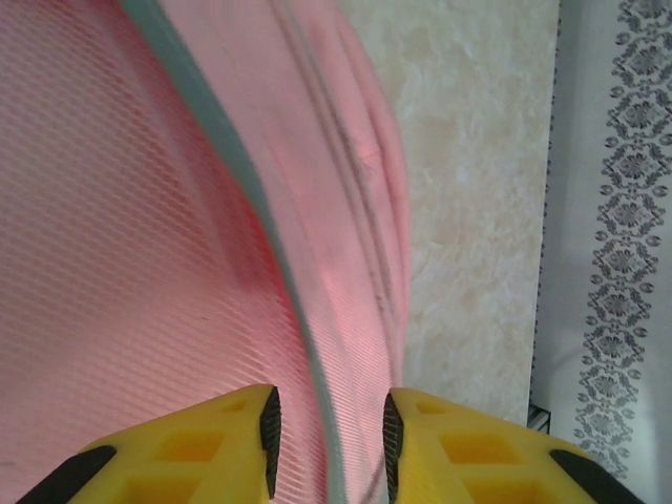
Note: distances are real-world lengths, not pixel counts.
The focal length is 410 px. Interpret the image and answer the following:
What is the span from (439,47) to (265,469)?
1.152 feet

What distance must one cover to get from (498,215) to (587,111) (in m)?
0.221

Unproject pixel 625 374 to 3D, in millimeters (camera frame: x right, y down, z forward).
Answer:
(396, 159, 546)

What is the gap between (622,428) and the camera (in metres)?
0.561

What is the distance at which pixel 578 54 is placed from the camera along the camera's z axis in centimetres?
52.0

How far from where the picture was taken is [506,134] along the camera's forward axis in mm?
429

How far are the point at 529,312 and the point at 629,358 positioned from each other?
0.150 meters

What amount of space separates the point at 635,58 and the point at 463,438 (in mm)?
590

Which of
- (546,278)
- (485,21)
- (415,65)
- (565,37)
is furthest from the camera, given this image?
(546,278)

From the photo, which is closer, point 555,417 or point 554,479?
point 554,479

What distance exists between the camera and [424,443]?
2.64 inches

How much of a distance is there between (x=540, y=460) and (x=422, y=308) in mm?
321

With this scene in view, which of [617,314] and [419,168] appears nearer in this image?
[419,168]

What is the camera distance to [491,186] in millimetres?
425

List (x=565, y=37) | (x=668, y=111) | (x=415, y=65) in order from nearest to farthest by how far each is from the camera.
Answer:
(x=415, y=65)
(x=668, y=111)
(x=565, y=37)

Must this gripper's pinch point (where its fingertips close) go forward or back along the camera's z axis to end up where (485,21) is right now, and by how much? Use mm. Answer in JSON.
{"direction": "forward", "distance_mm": 281}

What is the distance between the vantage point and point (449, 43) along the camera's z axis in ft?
1.138

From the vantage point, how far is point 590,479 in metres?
0.057

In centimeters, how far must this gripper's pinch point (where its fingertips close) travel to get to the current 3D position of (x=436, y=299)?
31.2

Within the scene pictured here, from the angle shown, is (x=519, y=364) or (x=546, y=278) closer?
(x=519, y=364)

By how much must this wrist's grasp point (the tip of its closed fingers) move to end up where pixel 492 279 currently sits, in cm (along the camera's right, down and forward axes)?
(18.0, -0.7, 36.1)

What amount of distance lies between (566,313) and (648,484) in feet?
0.800

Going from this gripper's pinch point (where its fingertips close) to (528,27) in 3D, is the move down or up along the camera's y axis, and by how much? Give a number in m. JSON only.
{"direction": "up", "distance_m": 0.272}

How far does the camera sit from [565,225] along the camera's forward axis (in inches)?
22.37

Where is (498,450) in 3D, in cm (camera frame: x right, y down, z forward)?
(2.9, 3.3, 6.9)

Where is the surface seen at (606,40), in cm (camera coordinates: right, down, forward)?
(33.7, -26.1, 49.7)

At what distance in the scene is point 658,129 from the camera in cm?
47.5
